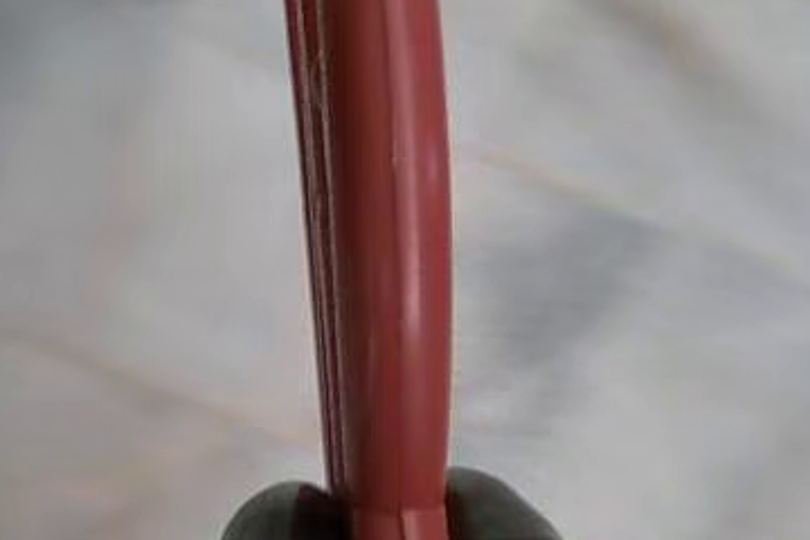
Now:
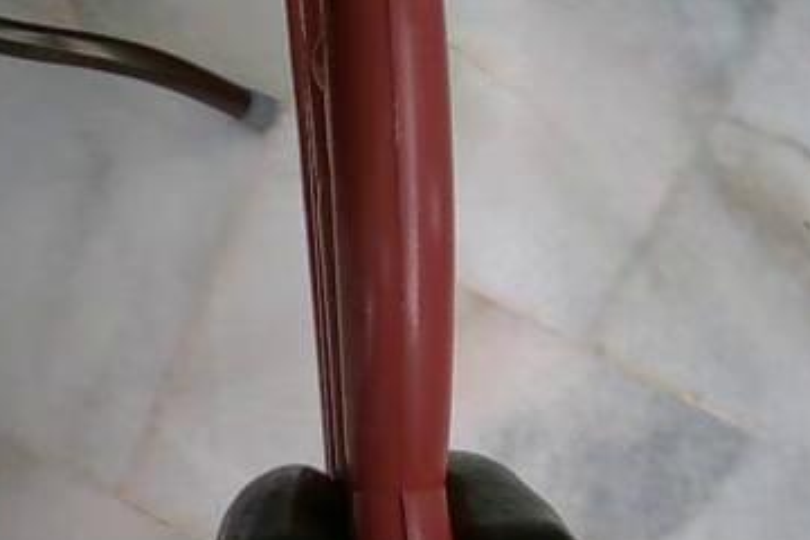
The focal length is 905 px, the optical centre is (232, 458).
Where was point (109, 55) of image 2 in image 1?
out of view
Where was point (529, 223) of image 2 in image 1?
hidden
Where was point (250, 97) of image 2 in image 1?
out of view
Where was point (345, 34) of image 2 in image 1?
on the gripper
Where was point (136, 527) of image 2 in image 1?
[78, 367]
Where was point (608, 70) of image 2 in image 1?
out of view
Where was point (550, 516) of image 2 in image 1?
on the gripper
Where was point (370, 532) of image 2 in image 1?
on the gripper
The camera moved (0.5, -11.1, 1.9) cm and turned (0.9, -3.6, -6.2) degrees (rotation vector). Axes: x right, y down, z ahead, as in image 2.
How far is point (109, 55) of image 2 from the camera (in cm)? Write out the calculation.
Match in image 1: out of view, so can't triangulate
Depth by eye ≈ 53.7 cm
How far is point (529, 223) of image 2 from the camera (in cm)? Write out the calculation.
Match in image 1: hidden, so can't triangulate
Depth by eye ≈ 64.1 cm
